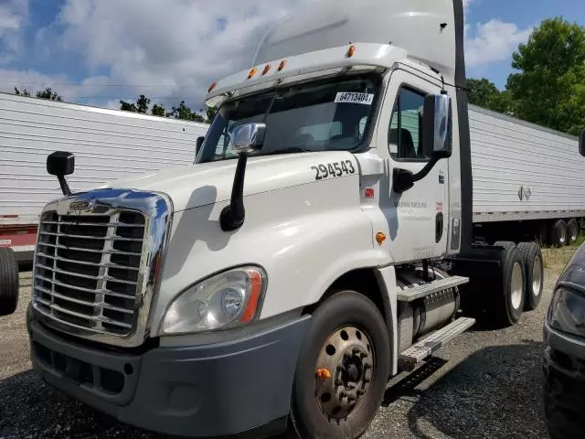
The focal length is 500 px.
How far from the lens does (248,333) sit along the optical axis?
2.51 meters

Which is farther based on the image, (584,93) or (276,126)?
(584,93)

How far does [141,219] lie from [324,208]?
3.92ft

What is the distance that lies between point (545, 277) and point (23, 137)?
35.8 feet

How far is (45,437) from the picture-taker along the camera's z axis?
339cm

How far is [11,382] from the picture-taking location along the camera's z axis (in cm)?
439

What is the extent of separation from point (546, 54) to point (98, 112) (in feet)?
74.0

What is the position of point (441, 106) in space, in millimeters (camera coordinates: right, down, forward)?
(1086, -820, 3621)

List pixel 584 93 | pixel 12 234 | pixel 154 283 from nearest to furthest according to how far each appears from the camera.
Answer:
1. pixel 154 283
2. pixel 12 234
3. pixel 584 93

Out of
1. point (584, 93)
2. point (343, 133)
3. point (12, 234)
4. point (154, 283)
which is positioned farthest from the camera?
point (584, 93)

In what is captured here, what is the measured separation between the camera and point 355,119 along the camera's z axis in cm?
376

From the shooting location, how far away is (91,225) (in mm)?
2770

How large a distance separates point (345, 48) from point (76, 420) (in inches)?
136

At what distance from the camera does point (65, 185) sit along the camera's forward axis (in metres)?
3.71

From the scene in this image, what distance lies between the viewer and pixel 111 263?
261 centimetres

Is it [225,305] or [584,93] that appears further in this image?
[584,93]

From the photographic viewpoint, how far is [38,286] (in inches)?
129

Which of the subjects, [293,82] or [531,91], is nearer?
[293,82]

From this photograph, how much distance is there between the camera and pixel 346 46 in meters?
3.92

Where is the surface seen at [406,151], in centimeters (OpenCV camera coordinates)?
(93, -56, 406)

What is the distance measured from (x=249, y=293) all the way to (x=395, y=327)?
1.49 meters

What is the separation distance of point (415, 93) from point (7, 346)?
512cm

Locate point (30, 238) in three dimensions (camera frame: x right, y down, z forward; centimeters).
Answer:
(-535, 38, 1019)
